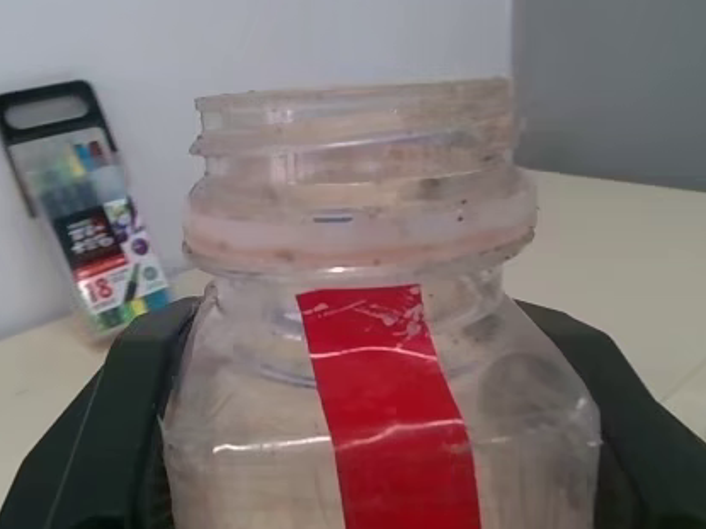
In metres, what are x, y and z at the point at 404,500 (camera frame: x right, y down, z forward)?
(0.005, 0.021, 0.061)

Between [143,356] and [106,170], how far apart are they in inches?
18.55

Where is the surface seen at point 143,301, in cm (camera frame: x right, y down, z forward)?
(-15.6, 2.8, 49.1)

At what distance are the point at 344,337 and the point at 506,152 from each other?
0.084ft

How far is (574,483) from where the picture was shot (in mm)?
65

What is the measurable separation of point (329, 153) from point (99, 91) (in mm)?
531

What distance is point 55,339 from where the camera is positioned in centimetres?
50.3

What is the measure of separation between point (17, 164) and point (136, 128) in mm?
115

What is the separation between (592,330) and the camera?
0.268ft

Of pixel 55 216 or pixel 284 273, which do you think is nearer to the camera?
pixel 284 273

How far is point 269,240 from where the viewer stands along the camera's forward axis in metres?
0.07

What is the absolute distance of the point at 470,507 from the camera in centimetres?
6.2

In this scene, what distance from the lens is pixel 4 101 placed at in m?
0.48

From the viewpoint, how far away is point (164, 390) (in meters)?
0.07

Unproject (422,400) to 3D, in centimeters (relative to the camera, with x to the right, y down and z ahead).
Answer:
(0.6, 1.3, 6.4)

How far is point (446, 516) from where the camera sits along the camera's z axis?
0.06m

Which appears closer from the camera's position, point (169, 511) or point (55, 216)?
point (169, 511)

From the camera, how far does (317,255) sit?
68mm

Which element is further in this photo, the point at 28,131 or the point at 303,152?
the point at 28,131

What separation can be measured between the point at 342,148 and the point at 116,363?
0.04 metres

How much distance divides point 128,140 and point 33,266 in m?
0.13
